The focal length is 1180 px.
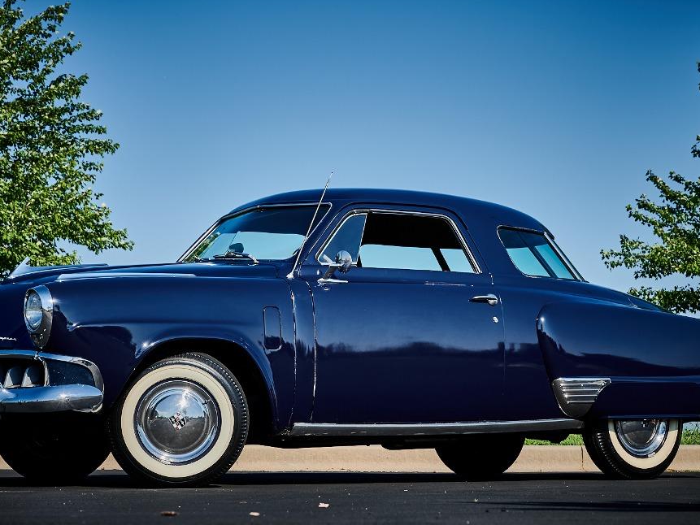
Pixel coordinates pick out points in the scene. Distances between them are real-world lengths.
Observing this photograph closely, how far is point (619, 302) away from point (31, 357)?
4.23 meters

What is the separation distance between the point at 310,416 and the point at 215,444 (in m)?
0.63

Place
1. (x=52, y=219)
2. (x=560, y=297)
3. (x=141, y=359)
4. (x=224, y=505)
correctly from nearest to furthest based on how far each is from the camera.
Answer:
(x=224, y=505)
(x=141, y=359)
(x=560, y=297)
(x=52, y=219)

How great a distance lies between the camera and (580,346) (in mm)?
7985

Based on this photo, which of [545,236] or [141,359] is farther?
[545,236]

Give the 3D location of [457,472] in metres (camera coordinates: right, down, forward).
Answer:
(0.87, 1.70, 9.60)

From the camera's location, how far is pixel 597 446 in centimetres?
846

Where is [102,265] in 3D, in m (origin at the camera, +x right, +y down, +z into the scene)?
(-1.62, 0.02, 7.72)

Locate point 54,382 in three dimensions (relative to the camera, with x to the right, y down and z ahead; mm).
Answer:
(-1676, 679, 6696)

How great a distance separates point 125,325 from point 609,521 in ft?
9.89

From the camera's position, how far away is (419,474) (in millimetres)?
9953

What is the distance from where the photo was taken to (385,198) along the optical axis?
8021mm

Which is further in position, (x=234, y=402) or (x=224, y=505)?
(x=234, y=402)

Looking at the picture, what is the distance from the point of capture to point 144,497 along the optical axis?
6163mm

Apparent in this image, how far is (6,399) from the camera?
21.7 ft

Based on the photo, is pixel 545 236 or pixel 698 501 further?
pixel 545 236

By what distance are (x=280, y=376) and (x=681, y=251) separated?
1705 centimetres

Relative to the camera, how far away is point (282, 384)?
23.2ft

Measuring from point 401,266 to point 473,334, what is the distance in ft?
2.12

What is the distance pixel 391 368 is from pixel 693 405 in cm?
242

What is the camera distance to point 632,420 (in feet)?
27.9

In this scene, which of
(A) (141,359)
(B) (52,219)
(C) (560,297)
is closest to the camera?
(A) (141,359)

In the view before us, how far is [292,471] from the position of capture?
10.9 meters
